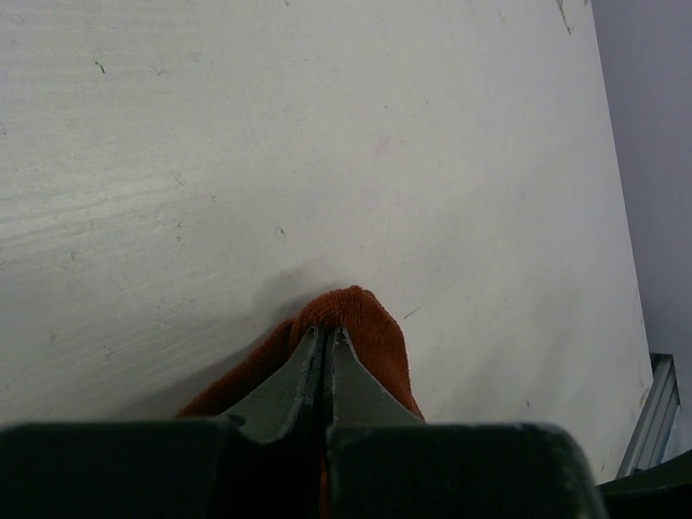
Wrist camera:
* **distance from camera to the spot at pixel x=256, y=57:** 6.2 in
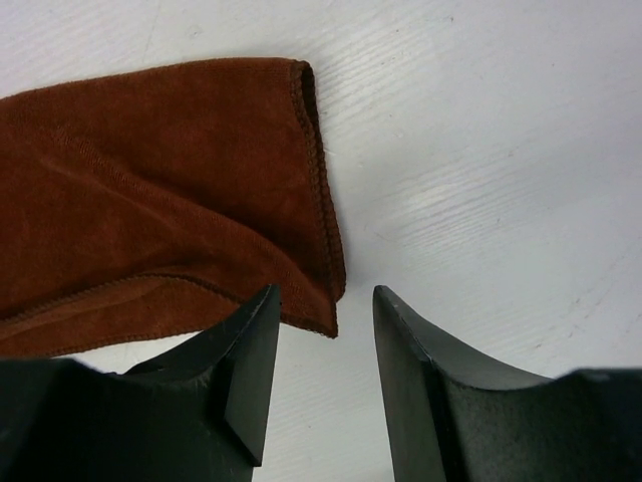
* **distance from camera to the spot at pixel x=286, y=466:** 10.4 in
